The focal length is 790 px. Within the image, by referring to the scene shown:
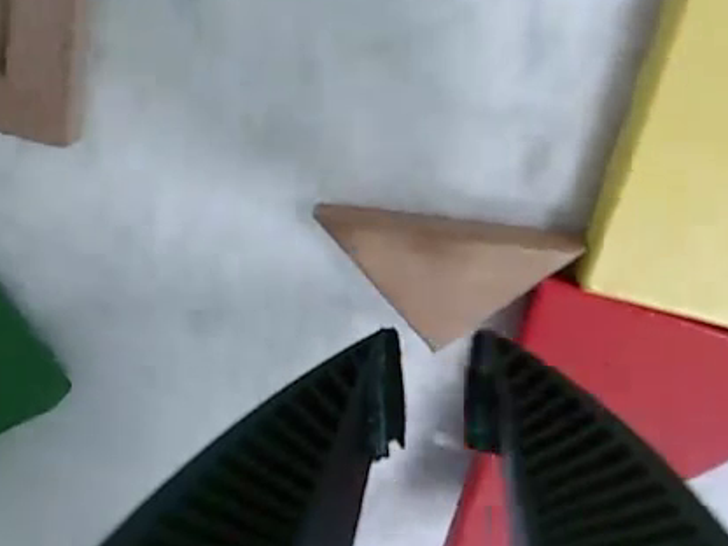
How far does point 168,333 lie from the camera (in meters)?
0.157

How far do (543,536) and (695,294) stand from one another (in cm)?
6.5

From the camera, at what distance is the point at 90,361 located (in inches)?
6.36

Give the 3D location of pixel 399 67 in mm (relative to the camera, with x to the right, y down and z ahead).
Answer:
(6, -34, 131)

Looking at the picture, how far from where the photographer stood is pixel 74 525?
0.180 metres

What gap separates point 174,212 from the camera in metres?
0.146

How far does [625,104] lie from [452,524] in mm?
94

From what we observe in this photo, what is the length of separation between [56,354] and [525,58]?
10.5cm

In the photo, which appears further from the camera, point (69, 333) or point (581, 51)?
point (69, 333)

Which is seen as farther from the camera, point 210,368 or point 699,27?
point 210,368

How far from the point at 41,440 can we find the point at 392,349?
86 millimetres

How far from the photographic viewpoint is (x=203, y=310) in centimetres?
15.4

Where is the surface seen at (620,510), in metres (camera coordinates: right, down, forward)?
(0.029, 0.027, 0.088)

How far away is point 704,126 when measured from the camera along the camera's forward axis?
0.396 ft

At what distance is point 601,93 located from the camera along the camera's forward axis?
12.8 centimetres

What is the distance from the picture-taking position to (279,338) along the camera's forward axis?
155 mm

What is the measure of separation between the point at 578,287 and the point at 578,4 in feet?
0.158

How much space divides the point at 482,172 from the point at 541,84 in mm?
18

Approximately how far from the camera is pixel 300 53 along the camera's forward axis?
131 millimetres

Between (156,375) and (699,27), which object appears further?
(156,375)

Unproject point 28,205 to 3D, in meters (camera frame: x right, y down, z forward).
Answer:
(-0.059, -0.012, 0.149)
